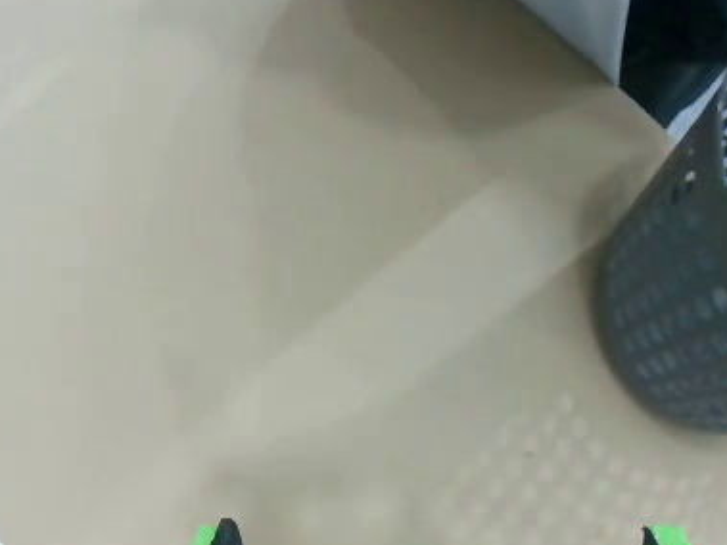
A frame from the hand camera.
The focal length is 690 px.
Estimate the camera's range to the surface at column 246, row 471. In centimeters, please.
About 43.1 cm.

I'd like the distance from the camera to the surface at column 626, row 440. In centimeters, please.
About 46.8 cm.

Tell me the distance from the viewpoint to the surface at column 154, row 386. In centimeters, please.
About 44.1 cm.

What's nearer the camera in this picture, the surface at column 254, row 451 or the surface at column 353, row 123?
The surface at column 254, row 451.

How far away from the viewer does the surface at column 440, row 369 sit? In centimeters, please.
About 46.8 cm.

